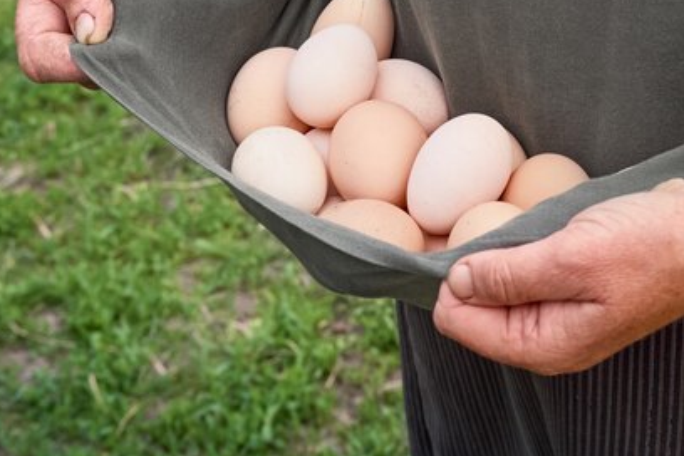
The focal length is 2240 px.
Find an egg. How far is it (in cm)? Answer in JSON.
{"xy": [458, 171], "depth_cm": 97.9}
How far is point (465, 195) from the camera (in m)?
0.983
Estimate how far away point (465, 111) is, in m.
1.024
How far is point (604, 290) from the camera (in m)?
0.850
